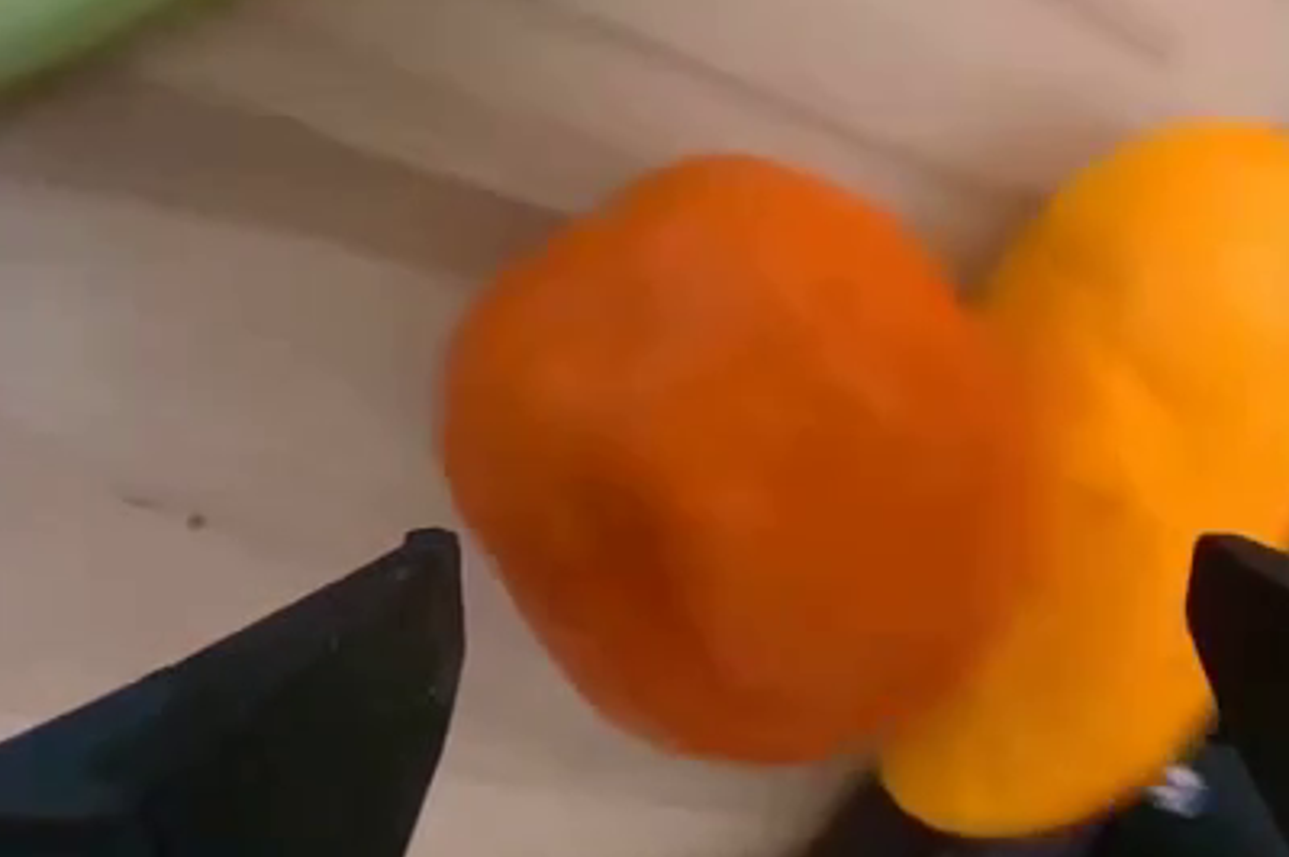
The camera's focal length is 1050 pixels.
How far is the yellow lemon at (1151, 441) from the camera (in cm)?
15.8
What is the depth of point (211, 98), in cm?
14.2
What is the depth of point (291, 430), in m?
0.155
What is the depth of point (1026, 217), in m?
0.187
